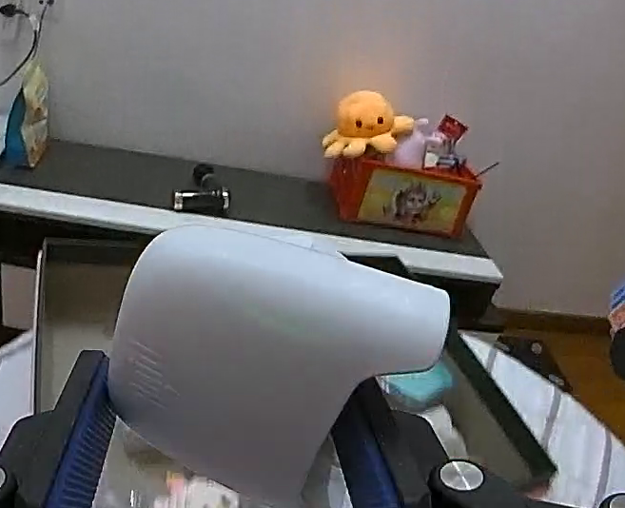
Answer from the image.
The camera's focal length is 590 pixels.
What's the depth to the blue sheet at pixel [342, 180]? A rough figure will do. can't see any blue sheet
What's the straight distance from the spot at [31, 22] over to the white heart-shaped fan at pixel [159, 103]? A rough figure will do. not in the image
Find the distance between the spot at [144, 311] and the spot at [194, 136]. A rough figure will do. 1.4 metres
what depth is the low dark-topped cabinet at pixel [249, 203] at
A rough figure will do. 1.3 metres
